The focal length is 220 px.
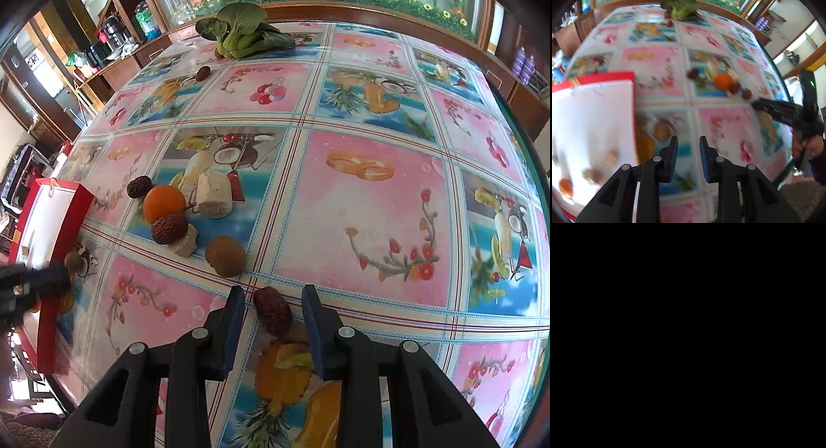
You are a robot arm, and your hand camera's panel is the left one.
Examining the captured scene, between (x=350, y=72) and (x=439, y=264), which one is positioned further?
(x=350, y=72)

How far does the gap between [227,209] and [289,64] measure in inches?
9.34

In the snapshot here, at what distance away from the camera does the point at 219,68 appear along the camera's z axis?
27.3 centimetres

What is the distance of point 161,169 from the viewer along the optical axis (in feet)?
0.629

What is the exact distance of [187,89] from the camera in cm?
25.8

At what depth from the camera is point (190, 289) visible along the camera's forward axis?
13.8 centimetres

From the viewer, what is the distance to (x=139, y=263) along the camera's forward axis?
0.501 ft

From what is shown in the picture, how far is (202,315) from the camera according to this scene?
0.129 meters

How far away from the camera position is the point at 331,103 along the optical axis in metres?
0.192

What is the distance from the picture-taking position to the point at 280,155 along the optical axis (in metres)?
0.171

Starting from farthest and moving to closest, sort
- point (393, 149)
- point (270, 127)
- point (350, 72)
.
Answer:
point (350, 72)
point (270, 127)
point (393, 149)

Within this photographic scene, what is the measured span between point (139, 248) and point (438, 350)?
0.241 metres

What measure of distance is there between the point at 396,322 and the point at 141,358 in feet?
0.446

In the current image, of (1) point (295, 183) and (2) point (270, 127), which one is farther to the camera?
(2) point (270, 127)

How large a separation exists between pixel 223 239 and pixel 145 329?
0.316 feet

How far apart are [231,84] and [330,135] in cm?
16.2

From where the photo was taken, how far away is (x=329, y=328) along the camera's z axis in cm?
8.1

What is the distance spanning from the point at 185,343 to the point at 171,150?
0.638ft

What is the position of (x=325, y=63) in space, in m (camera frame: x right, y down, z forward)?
(0.070, -0.222, 0.234)

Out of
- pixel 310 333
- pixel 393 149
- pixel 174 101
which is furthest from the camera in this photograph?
pixel 174 101

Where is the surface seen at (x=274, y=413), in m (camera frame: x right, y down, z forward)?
(0.000, 0.116, 0.095)

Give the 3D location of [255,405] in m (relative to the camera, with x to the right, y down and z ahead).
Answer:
(-0.011, 0.111, 0.099)

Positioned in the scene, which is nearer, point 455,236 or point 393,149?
point 455,236
